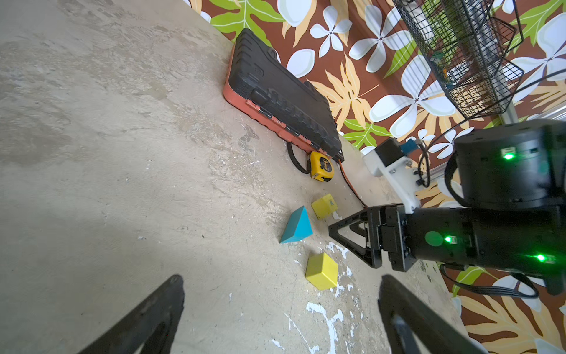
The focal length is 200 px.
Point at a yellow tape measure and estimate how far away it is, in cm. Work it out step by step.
Location: (321, 167)
Opposite edges: (320, 153), (323, 181)
Size in pixels = √((323 − 320)² + (181 − 153)²) = 28 px
Actual size ≈ 5.7 cm
Distance = focal length × actual size / size in pixels = 200 × 5.7 / 28 = 40.7 cm
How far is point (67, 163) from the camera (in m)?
0.16
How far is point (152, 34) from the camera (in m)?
0.30
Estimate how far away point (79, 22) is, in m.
0.23
